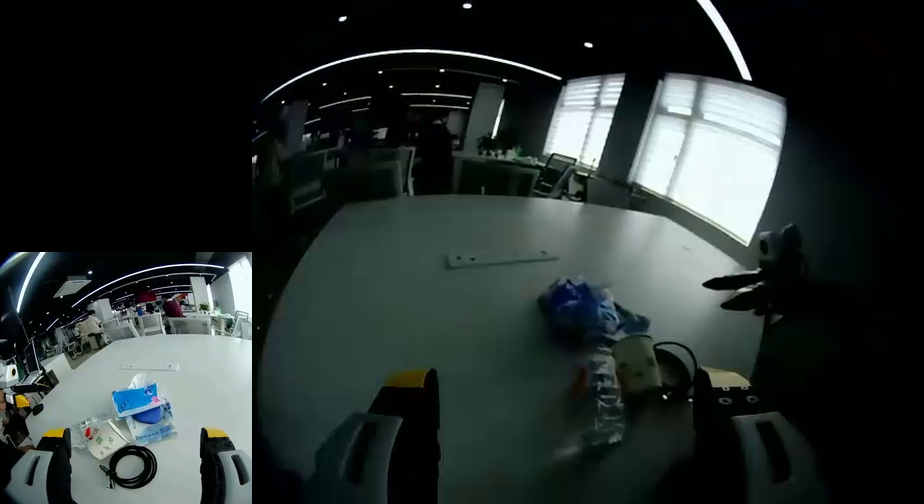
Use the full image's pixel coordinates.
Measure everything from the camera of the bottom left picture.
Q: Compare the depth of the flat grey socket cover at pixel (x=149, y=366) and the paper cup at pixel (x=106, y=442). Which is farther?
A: Probably the flat grey socket cover.
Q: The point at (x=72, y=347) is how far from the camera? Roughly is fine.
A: About 441 cm.
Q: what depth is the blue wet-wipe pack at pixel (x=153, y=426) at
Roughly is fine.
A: Looks like 26 cm.
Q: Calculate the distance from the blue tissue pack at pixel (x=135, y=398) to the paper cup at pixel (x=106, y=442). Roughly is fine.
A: Around 14 cm.
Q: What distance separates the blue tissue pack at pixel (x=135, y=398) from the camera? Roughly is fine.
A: 30 cm or so.
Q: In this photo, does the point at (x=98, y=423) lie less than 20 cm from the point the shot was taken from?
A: no
